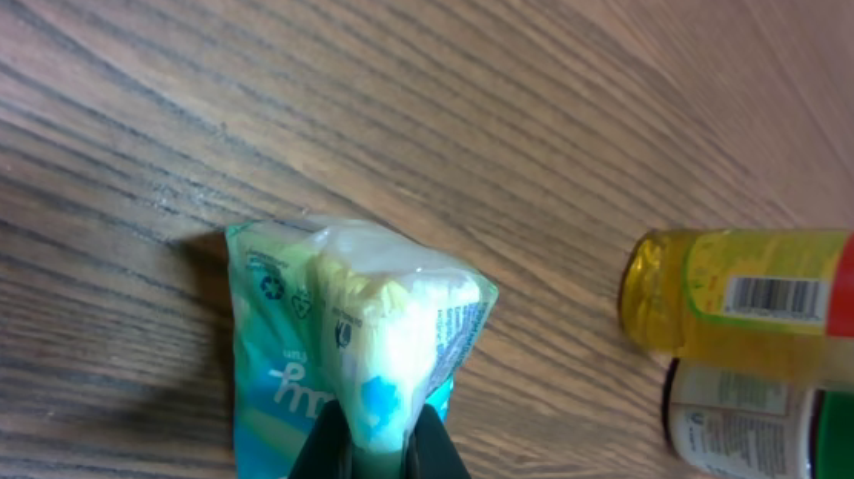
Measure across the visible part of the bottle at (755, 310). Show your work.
Physical size ≈ 5.7 cm
Edge pixels: (755, 231), (755, 373)
Size in pixels = 373 - 231 = 142 px
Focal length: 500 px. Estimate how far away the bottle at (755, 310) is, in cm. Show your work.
Depth = focal length × physical size / size in pixels = 500 × 5.7 / 142 = 20.1 cm
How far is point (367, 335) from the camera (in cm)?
7.7
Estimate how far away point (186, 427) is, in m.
0.12
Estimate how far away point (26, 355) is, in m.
0.11
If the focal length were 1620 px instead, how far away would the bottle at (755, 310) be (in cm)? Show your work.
Depth = focal length × physical size / size in pixels = 1620 × 5.7 / 142 = 65.0 cm
